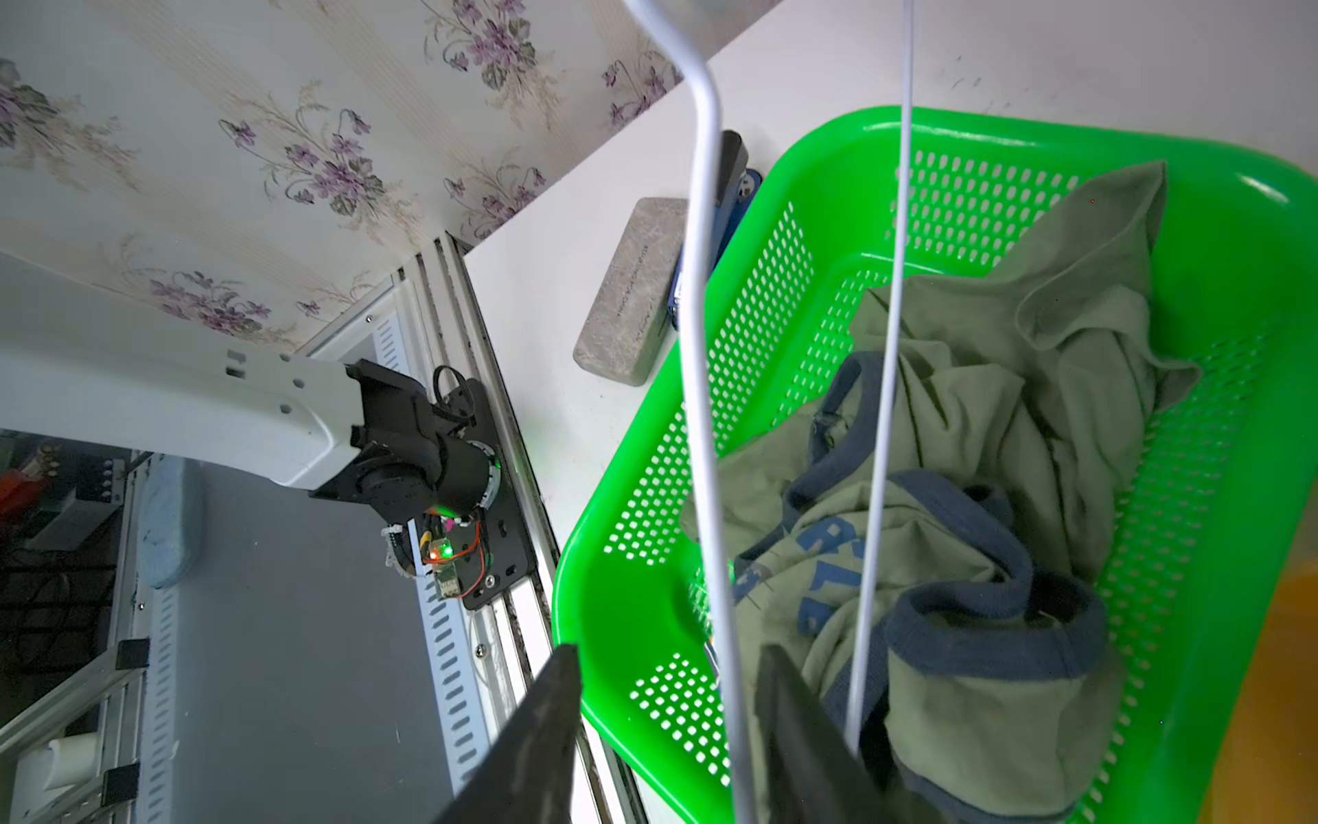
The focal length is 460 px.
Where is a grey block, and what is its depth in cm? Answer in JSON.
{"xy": [620, 338], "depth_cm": 38.6}
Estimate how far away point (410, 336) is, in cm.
53.2
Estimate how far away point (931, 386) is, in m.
0.258
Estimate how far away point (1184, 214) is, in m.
0.230
